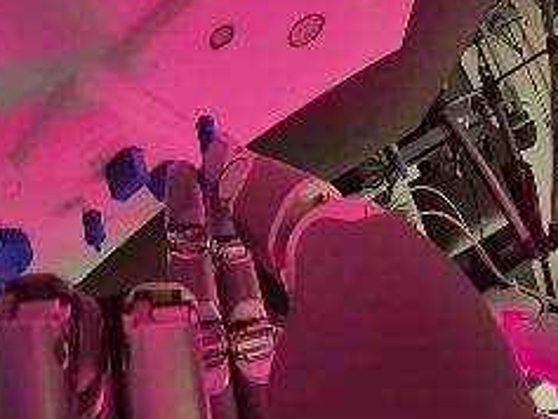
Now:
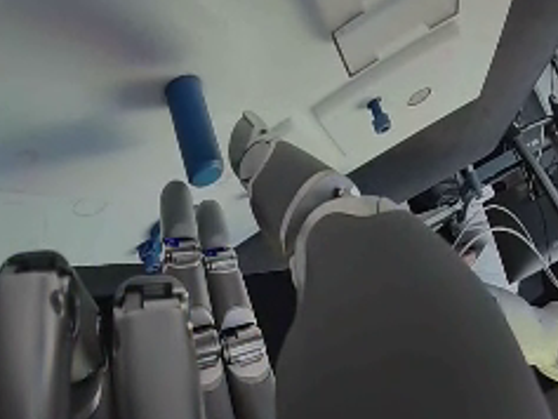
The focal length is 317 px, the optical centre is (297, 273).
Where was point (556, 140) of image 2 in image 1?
[486, 114]
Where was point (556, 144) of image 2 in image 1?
[485, 119]
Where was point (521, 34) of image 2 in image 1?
out of view
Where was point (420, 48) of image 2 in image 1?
out of view
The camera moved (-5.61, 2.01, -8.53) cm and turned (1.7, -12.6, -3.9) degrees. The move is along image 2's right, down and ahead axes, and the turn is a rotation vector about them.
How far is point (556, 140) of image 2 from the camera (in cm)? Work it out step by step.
Same point in image 1: (486, 114)
Lens distortion: too large to triangulate
Depth ≈ 65.4 cm
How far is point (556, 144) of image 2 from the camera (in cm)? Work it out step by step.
Same point in image 1: (485, 119)
Lens distortion: too large to triangulate
Depth ≈ 65.9 cm
